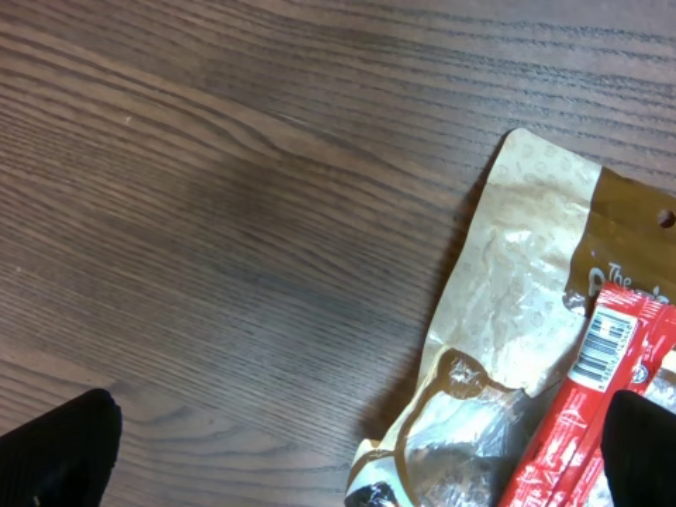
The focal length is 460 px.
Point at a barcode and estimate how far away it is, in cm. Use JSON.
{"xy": [610, 331], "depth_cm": 17.7}
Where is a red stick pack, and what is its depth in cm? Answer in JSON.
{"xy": [638, 326], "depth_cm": 17.5}
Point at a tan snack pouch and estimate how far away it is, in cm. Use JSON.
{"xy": [575, 227], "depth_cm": 19.4}
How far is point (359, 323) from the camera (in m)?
0.226
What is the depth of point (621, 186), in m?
0.196
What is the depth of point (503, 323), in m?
0.196
